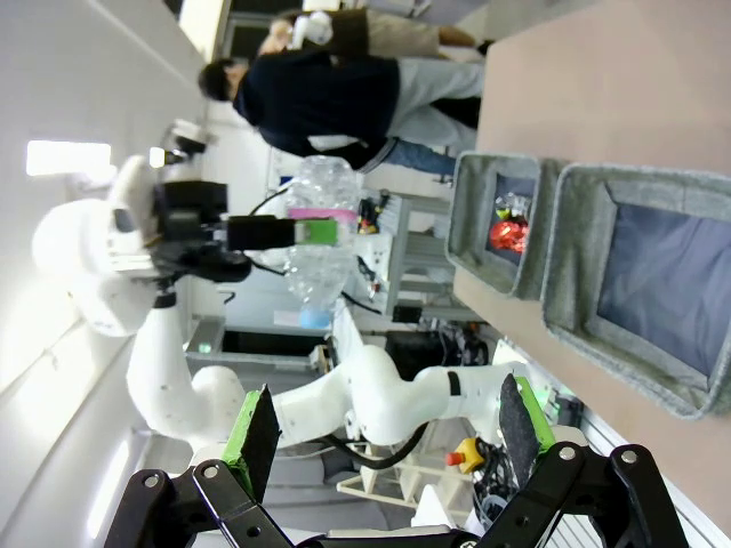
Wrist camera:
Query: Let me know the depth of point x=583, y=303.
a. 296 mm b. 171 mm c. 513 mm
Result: c
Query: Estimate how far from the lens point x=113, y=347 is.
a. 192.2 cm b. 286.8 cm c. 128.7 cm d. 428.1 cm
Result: b
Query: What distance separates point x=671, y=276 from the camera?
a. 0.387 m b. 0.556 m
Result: a
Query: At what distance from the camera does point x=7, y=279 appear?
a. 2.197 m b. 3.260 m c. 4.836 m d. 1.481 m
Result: d
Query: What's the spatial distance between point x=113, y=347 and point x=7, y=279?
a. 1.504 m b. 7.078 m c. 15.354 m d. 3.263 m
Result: a
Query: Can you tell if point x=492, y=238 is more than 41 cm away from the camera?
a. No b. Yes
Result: b
